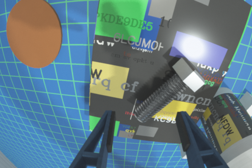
Compared with the fingertips, the bolt at (170, 89) sits off to the side by 1.1 inches to the right.
From the viewpoint of this photo, the bolt at (170, 89) is 5.2 inches away.
In the gripper's forward direction, the gap from the tips to the book at (150, 54) measures 2.9 inches.
